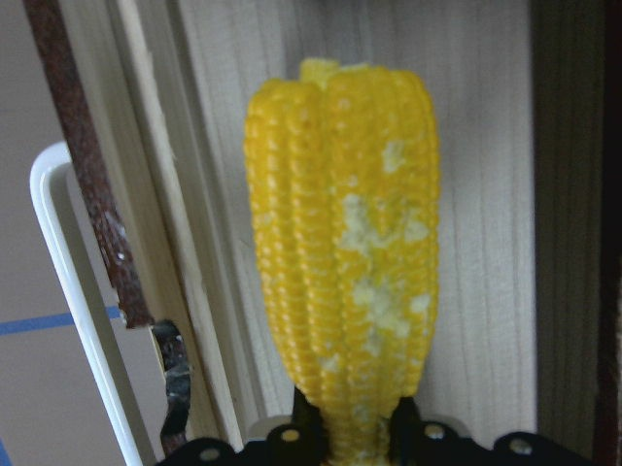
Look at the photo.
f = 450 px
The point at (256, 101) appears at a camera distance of 11.1 cm.
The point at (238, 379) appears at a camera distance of 20.5 cm.
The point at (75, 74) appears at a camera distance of 11.6 cm.
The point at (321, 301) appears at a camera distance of 11.2 cm.
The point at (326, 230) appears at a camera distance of 10.7 cm.
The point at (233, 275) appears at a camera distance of 20.8 cm.
